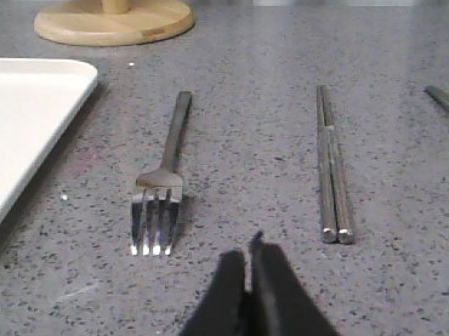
### What's the fingertip-to-target distance if the target is the fork seen at (157, 194)?
6.8 inches

